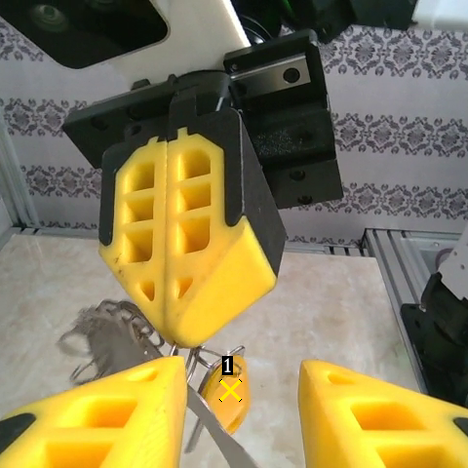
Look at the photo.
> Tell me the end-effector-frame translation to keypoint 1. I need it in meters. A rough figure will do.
left 0.00, down 0.04 and forward 0.03
